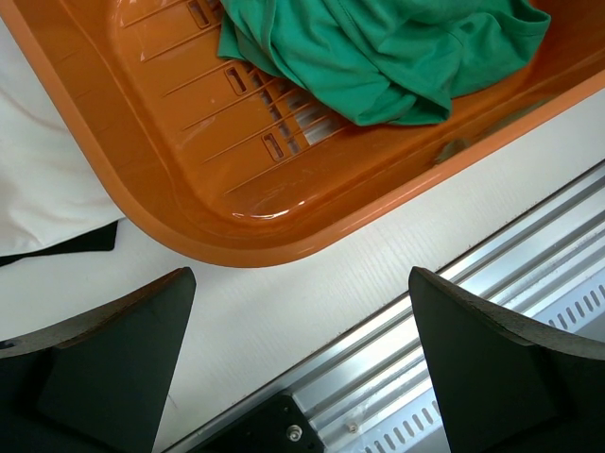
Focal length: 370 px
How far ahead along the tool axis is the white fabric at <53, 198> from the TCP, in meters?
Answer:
approx. 0.121 metres
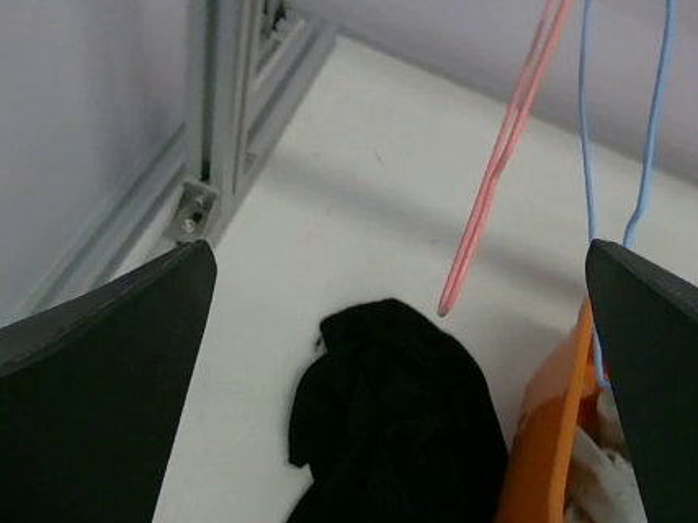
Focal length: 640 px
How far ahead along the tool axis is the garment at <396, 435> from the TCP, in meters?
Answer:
approx. 0.078 metres
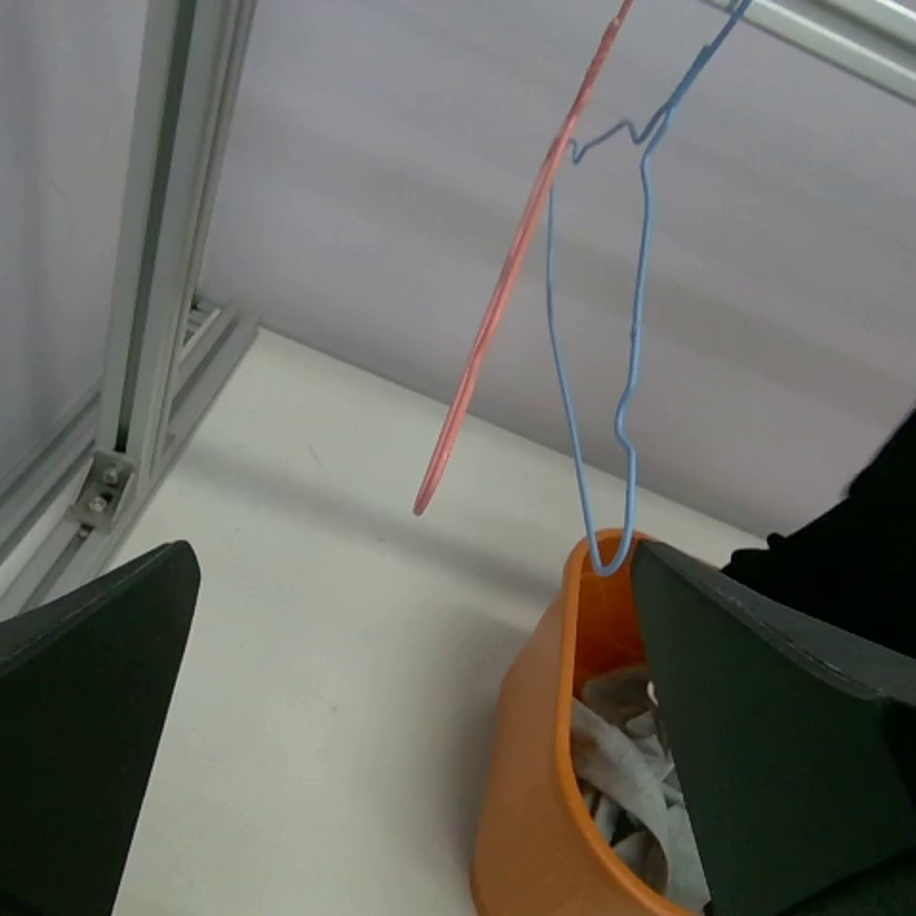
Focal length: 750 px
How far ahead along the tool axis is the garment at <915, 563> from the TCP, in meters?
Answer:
approx. 0.122 metres
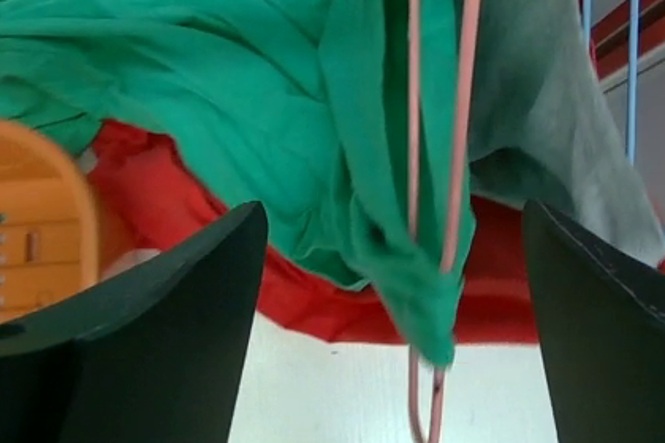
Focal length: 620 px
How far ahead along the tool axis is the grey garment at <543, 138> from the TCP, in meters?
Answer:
approx. 0.119 metres
